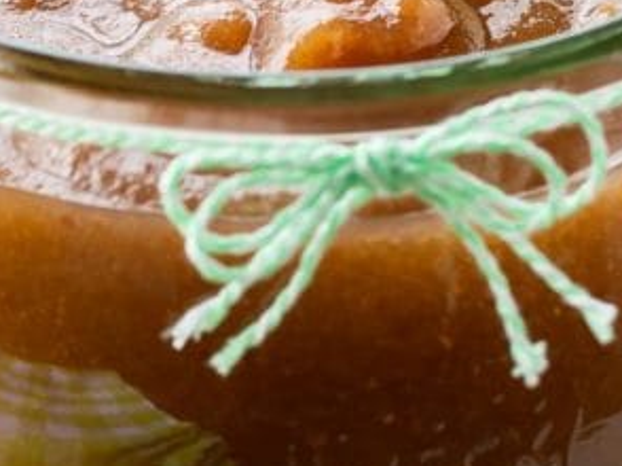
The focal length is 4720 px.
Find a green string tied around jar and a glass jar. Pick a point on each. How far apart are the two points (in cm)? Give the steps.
Green string tied around jar: at (394, 174), depth ≈ 42.9 cm
Glass jar: at (405, 312), depth ≈ 43.6 cm
Difference in the image plane ≈ 1.3 cm
Depth difference = 43.6 − 42.9 = 0.7 cm
Straight-line distance = √(difference in the image plane² + depth difference²) = √(1.3² + 0.7²) = 1.5 cm
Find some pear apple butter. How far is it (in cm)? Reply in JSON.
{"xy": [392, 327], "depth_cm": 43.6}
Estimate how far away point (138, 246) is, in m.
0.436
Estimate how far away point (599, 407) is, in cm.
44.5
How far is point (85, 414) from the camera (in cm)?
44.0
